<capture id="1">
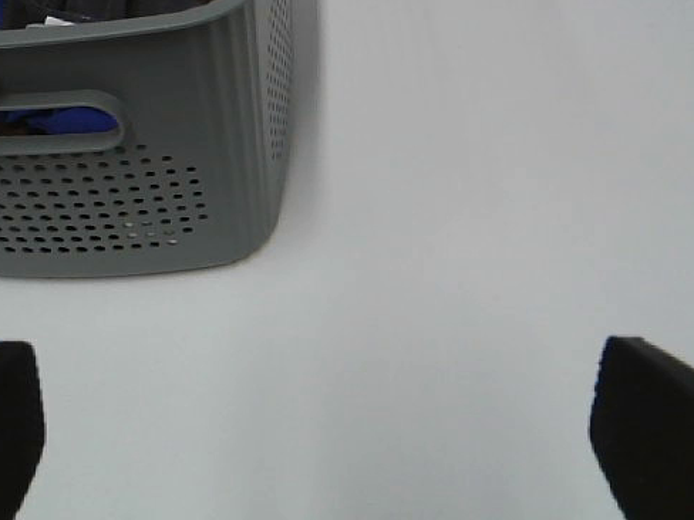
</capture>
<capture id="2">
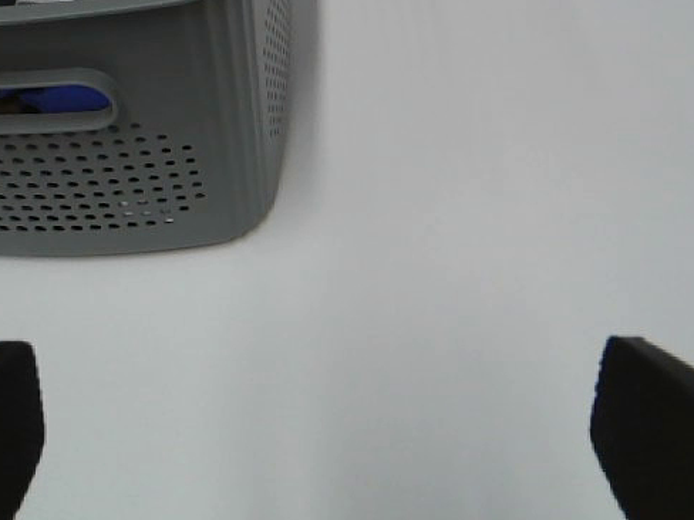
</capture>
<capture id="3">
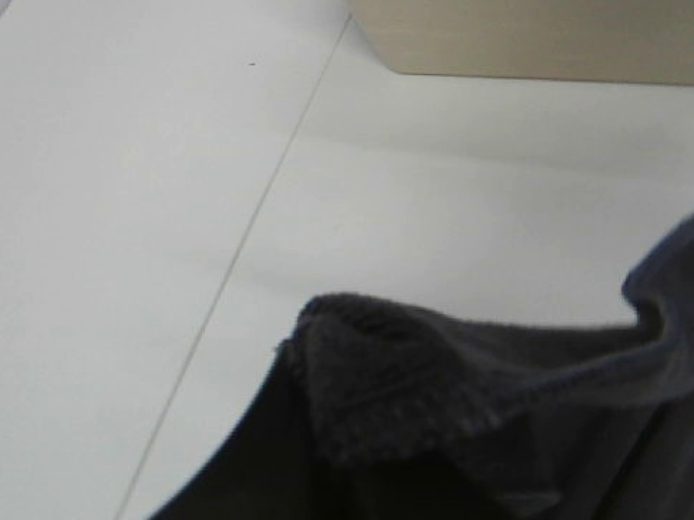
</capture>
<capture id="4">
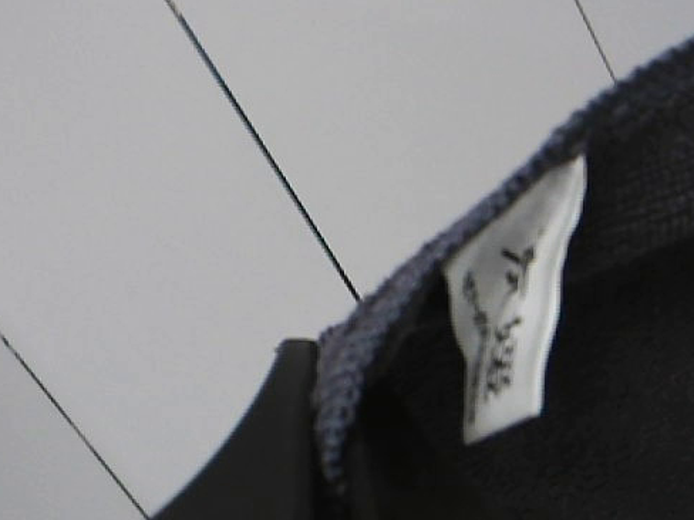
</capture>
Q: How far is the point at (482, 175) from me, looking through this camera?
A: Approximately 853 millimeters
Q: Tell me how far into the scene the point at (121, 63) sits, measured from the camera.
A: Approximately 754 millimeters
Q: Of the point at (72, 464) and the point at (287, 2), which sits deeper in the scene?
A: The point at (72, 464)
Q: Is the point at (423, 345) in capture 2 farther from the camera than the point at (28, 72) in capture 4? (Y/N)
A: N
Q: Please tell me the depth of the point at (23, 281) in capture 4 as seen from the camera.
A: Approximately 811 millimeters
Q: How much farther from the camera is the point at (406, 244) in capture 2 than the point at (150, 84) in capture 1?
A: 131 millimeters
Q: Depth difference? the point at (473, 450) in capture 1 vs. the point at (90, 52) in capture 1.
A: Approximately 88 millimeters
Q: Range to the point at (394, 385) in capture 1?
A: Approximately 390 millimeters
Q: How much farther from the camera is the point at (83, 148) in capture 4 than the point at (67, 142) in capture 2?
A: 450 millimeters
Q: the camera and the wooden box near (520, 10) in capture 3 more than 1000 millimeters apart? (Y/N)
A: N
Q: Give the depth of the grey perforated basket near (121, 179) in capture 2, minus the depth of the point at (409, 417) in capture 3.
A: 263 millimeters
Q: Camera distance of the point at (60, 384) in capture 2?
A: Approximately 380 millimeters
